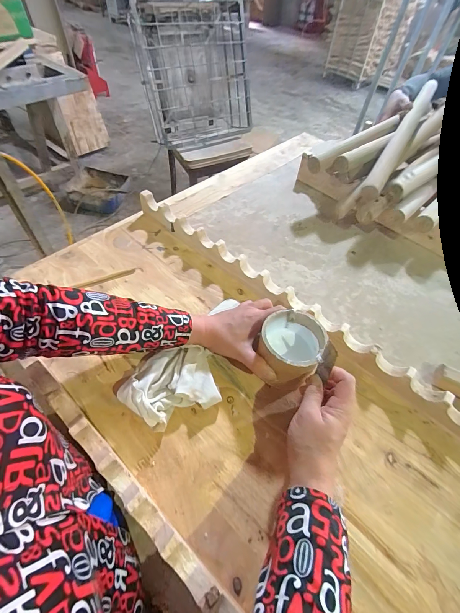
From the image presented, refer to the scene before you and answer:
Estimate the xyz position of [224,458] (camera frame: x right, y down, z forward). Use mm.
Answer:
(-7, 184, 349)

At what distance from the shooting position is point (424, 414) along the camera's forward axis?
39.6 cm

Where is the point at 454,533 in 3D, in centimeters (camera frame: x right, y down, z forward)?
(24.7, 24.9, 31.7)

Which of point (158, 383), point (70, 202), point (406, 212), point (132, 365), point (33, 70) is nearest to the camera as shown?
point (158, 383)

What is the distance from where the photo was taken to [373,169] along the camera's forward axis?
625 millimetres

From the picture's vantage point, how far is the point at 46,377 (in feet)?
1.169

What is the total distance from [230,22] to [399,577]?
2.341m

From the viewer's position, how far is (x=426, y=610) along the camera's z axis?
0.278m

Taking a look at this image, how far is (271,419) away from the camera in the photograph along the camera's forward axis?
15.02 inches

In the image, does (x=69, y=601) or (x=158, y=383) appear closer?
(x=69, y=601)

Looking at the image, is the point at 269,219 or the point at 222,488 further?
the point at 269,219

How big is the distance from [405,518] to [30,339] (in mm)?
453

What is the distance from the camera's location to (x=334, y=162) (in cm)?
63.9

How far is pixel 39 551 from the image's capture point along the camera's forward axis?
6.86 inches

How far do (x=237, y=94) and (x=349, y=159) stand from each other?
5.512 feet

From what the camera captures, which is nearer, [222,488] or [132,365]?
[222,488]

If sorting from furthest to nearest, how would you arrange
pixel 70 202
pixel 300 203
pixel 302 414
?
pixel 70 202, pixel 300 203, pixel 302 414

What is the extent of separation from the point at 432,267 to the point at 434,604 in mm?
553

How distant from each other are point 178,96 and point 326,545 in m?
2.055

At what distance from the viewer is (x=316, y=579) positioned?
0.709 feet

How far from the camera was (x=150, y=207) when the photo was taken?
59.3 cm

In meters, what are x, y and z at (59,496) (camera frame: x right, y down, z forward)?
(-0.127, 0.141, 0.214)

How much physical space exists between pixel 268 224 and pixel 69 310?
1.600ft
